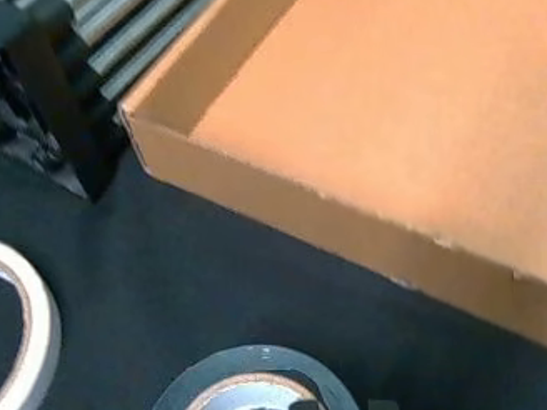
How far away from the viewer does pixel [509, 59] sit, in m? 0.296 m
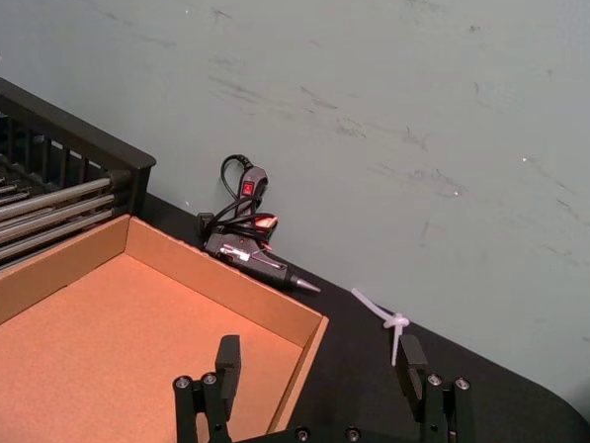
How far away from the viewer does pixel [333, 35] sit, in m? 0.351 m
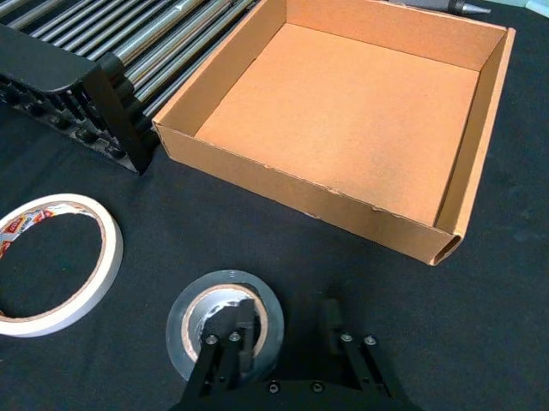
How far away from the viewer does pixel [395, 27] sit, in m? 0.295 m
